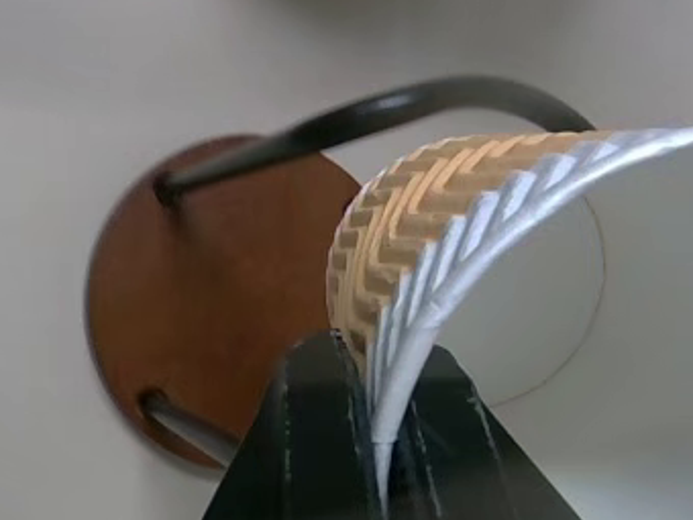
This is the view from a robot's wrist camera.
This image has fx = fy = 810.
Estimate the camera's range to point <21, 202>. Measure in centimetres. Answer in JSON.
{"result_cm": 22.4}
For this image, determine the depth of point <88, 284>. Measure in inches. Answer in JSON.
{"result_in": 9.1}
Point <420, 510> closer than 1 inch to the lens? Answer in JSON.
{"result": false}
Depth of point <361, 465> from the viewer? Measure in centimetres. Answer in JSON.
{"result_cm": 6.6}
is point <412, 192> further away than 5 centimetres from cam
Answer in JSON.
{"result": true}
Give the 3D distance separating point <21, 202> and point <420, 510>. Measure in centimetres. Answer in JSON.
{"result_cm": 19.1}
